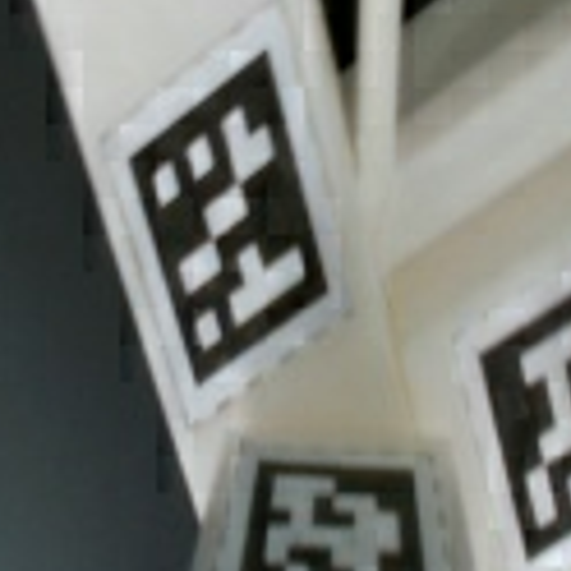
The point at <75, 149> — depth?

8.1 in

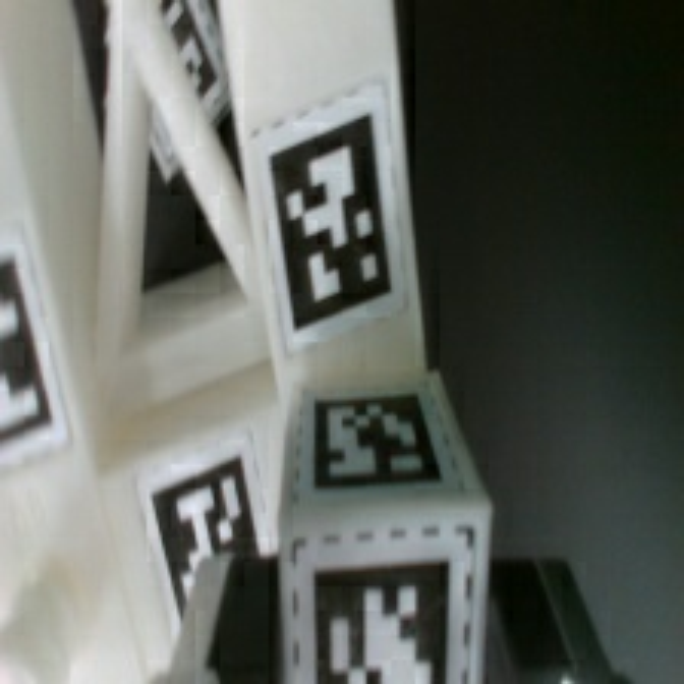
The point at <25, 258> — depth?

4.1 in

